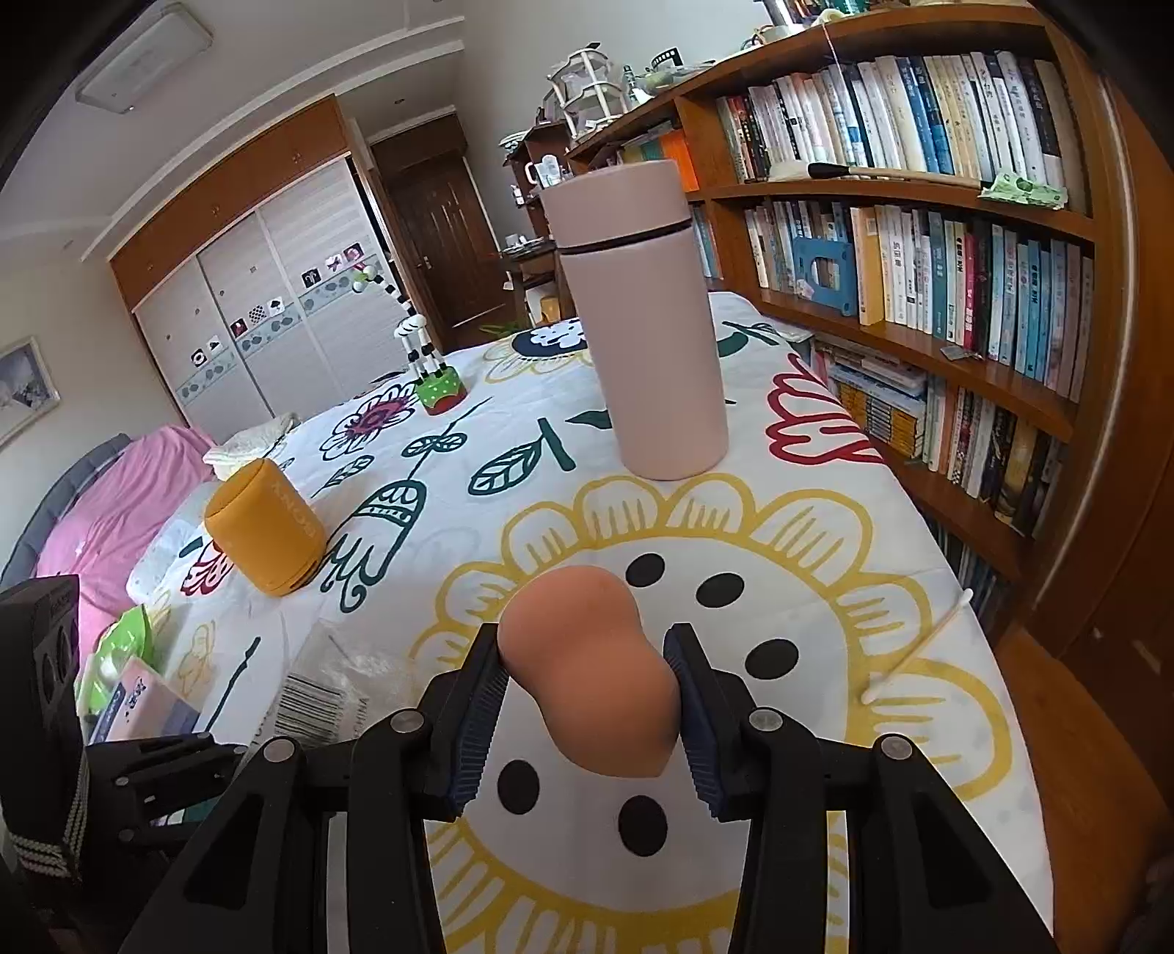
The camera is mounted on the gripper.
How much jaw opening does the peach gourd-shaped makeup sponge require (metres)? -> 0.031
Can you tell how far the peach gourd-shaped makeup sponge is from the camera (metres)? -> 0.095
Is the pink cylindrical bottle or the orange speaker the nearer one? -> pink cylindrical bottle
